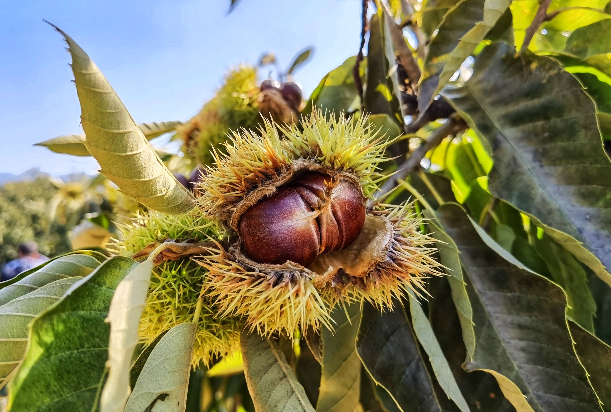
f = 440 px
1. Camera distance of the chestnut leaf at (123, 141)?
15.0 centimeters
